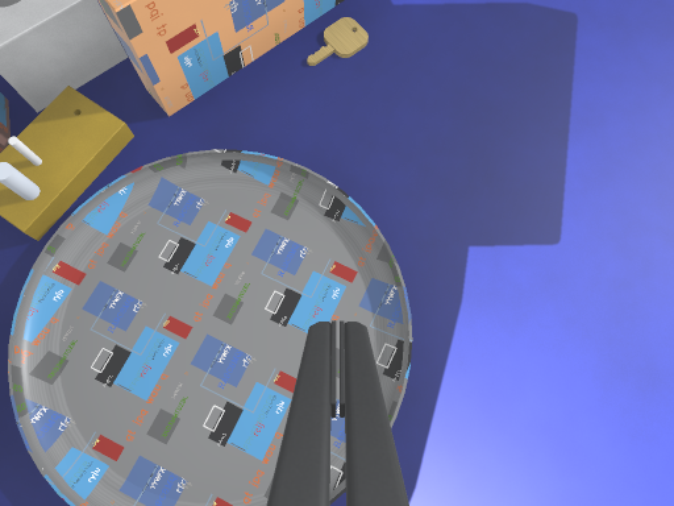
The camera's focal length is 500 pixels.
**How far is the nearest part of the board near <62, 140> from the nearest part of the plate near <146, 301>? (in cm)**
1.5

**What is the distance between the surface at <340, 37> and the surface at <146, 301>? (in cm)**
20.8

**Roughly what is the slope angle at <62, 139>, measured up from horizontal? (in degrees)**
0

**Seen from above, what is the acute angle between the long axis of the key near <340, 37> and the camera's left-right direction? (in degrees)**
40

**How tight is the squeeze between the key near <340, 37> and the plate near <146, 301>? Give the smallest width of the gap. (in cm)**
7.9

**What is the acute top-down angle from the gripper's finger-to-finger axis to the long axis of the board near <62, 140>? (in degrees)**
56

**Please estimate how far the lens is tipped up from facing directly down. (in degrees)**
17

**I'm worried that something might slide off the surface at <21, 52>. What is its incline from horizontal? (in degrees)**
90

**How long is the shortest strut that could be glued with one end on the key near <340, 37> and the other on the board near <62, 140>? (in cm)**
12.0

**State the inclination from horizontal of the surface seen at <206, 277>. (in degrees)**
0

